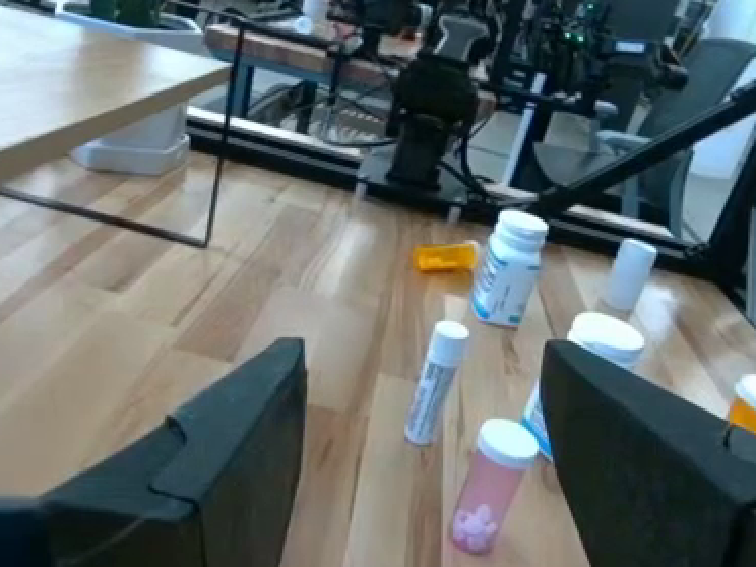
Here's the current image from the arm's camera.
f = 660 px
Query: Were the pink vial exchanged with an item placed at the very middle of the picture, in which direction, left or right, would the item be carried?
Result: right
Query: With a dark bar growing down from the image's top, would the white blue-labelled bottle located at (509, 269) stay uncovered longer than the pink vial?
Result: no
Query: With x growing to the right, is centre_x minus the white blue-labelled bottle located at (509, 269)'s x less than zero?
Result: yes
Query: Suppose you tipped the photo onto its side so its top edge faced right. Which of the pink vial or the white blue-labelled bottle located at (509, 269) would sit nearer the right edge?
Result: the white blue-labelled bottle
